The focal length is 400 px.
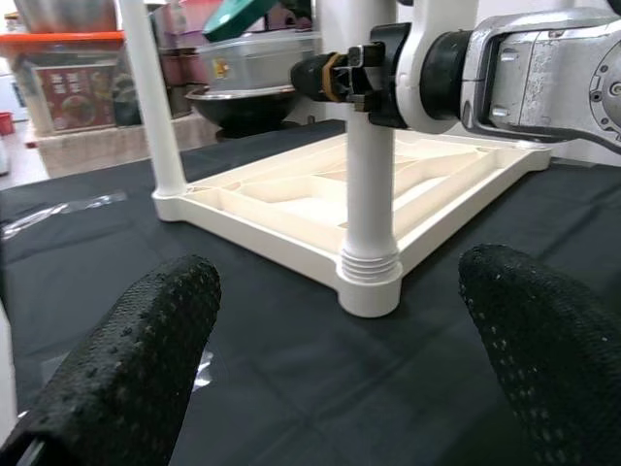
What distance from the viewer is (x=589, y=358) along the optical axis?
0.061 m

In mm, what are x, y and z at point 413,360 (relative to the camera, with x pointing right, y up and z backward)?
(69, -87, -267)

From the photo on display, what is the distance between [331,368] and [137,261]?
0.264 m

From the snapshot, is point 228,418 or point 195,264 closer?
point 195,264

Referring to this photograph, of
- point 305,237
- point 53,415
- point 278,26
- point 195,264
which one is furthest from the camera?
point 278,26

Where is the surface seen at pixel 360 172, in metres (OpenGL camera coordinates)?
(0.033, 0.042, -0.274)

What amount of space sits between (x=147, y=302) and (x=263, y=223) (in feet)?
1.201

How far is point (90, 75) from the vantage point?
3.766 ft

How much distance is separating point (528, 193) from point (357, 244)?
0.335 m

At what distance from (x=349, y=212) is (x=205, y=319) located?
8.38 inches

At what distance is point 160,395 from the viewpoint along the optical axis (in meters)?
0.066

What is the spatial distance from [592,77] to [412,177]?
376 millimetres

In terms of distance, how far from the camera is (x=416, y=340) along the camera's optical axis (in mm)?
283

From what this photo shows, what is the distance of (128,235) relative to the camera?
488mm

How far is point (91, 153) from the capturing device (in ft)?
3.882

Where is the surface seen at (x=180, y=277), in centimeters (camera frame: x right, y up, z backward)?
(-2.7, -0.9, -8.2)

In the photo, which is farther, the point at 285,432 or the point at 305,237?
the point at 305,237

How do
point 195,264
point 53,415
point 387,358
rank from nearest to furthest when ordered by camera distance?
point 53,415
point 195,264
point 387,358

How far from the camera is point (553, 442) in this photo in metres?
0.068

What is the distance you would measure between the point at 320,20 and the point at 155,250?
86.9cm

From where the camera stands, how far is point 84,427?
0.183 ft

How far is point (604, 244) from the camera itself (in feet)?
1.270

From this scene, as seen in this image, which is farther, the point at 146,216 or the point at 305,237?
the point at 146,216
